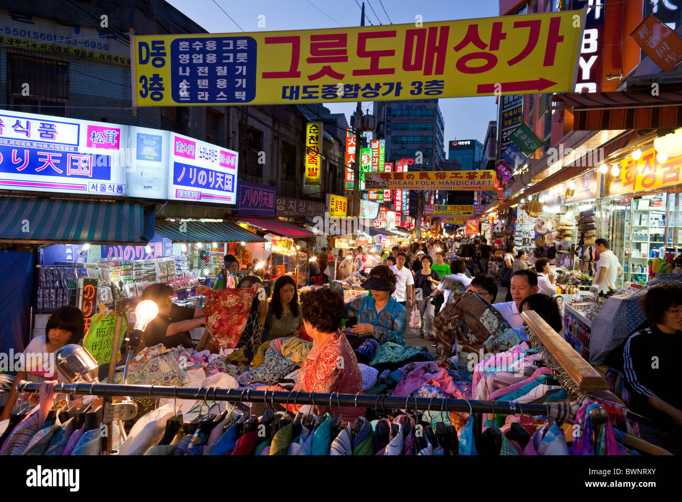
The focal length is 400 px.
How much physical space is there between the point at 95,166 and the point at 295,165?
1431 centimetres

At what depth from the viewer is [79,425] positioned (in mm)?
2195

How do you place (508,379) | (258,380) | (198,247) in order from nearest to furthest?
(508,379), (258,380), (198,247)

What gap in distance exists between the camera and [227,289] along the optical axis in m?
5.64

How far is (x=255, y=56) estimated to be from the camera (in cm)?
530

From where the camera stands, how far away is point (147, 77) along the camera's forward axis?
550 centimetres

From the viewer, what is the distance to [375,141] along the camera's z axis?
24891 millimetres

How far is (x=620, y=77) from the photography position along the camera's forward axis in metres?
8.20

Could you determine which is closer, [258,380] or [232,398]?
[232,398]

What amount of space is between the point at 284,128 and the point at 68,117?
11.9 metres

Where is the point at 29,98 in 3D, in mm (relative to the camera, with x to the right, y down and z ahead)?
(-7666, -3752, 9891)

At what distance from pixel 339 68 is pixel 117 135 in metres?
6.16

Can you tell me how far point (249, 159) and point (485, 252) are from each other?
1224cm

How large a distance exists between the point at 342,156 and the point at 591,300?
2611 cm

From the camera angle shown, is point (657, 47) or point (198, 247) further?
point (198, 247)

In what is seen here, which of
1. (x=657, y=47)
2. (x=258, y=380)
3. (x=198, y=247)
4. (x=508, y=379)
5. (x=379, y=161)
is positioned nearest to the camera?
(x=508, y=379)

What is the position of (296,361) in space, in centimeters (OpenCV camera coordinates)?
(-49, 123, 448)

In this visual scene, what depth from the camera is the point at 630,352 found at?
10.2ft

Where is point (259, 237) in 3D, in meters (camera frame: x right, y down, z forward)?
(-2.75, -0.45, 13.53)

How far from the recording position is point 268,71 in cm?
527

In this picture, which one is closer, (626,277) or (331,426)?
(331,426)

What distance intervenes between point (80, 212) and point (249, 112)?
33.4 ft

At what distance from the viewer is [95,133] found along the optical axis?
8.57 metres
